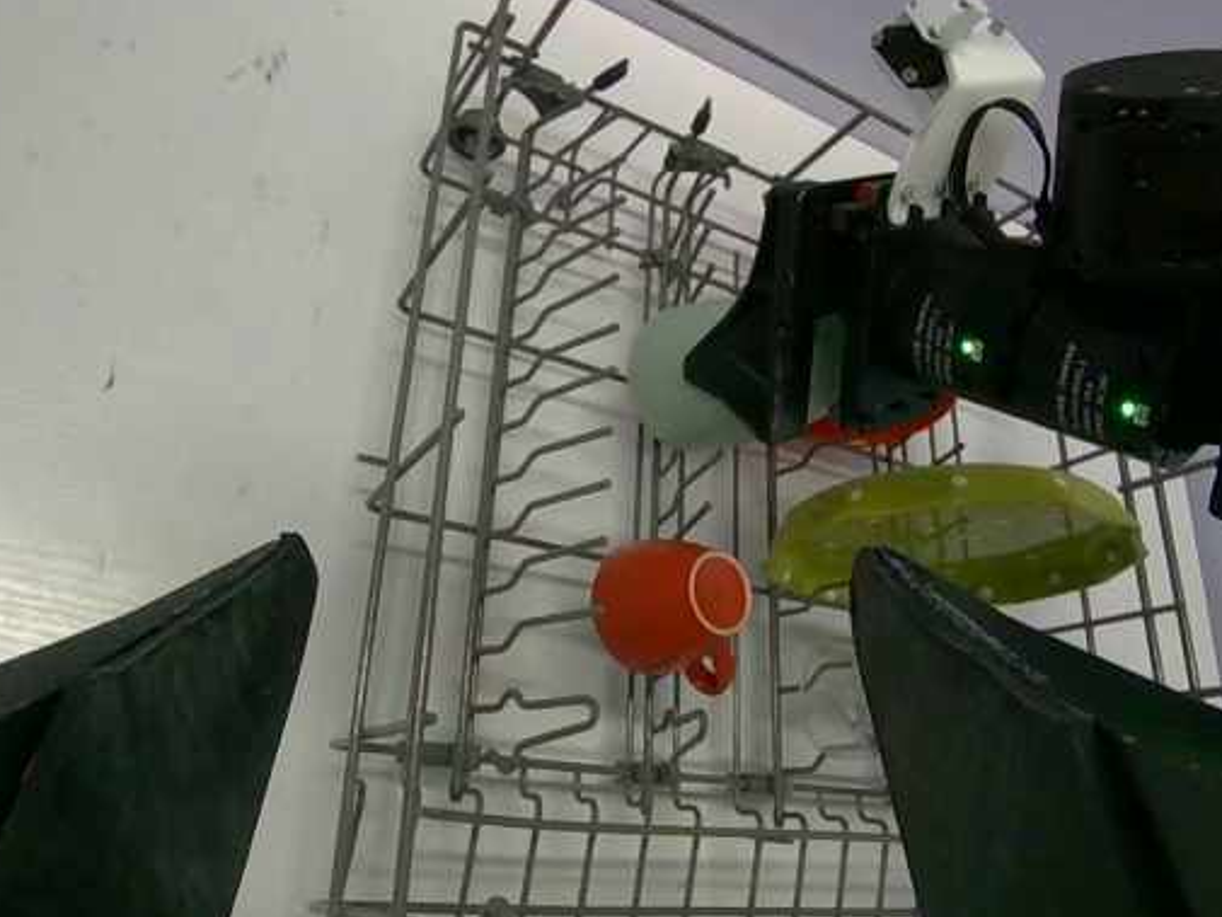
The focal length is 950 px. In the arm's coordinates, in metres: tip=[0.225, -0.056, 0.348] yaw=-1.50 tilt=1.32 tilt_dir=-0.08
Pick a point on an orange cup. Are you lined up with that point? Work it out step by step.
Orange cup: at (671, 598)
Spot straight below the gripper: (223, 739)
Gap right in the picture ≈ 0.161 m
Gap up in the picture ≈ 0.061 m
Picture right, in the arm's axes = (cos(yaw), sin(yaw)) = (cos(-1.50), sin(-1.50)) = (0.071, -0.997)
Picture up, in the arm's axes = (-sin(yaw), cos(yaw)) = (0.997, 0.071)
Move = gap right × picture right + gap up × picture up = 0.161 × (0.071, -0.997) + 0.061 × (0.997, 0.071) = (0.072, -0.156) m
New position = tip + move = (0.225, -0.056) + (0.072, -0.156) = (0.297, -0.212) m
Length of the move = √(0.072² + (-0.156)²) = 0.172 m
Lined up (within 0.02 m)? 0.172 ≥ 0.02, so no
